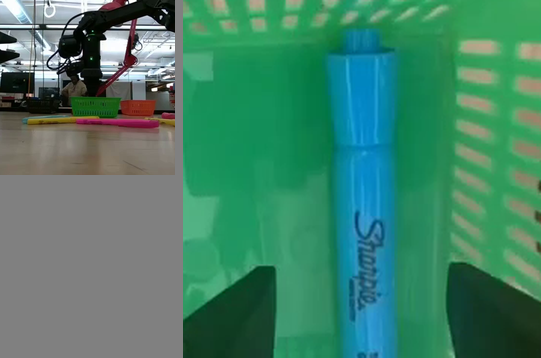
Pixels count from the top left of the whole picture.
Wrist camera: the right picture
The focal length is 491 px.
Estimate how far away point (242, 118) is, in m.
0.134
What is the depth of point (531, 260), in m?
0.113
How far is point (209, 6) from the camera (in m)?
0.094
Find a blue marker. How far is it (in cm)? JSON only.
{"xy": [363, 230], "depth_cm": 13.1}
